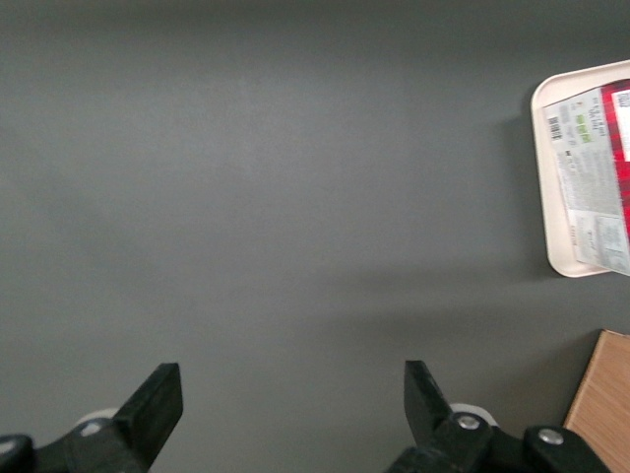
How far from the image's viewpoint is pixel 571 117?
0.45 m

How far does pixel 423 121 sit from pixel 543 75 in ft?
0.53

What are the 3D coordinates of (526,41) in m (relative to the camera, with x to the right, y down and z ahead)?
(0.266, -0.255, 0.484)

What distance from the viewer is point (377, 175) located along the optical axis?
513mm

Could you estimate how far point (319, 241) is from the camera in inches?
20.78

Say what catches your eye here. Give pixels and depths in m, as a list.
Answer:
- red cookie box (601, 177): 0.436 m

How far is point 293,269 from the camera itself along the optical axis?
0.53m

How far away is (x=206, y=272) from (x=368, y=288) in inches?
9.04

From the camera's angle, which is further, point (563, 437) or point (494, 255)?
point (494, 255)

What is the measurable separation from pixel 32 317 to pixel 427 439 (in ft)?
2.09

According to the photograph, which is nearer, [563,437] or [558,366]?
[563,437]

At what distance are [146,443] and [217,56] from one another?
49.3 centimetres

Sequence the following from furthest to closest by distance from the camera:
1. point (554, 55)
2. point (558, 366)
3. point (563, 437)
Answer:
point (558, 366)
point (554, 55)
point (563, 437)

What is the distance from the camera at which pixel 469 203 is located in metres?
0.51

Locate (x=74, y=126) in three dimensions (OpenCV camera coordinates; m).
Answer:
(-0.332, -0.157, 0.517)

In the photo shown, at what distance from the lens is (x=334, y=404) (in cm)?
56.0

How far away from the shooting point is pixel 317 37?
0.49 meters

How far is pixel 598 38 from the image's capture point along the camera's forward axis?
481mm
